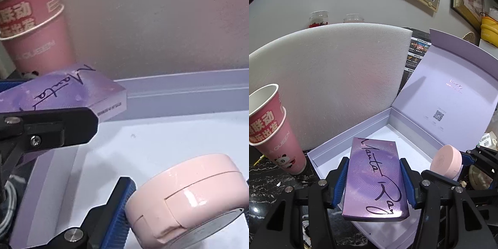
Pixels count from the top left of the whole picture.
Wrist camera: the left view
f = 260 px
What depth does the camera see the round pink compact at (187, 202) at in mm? Around 76 mm.
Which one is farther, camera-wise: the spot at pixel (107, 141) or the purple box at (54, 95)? The spot at pixel (107, 141).
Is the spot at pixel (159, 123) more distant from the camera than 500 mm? No.
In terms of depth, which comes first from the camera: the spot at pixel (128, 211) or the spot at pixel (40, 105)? The spot at pixel (128, 211).
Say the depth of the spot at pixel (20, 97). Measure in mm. Around 147 mm.
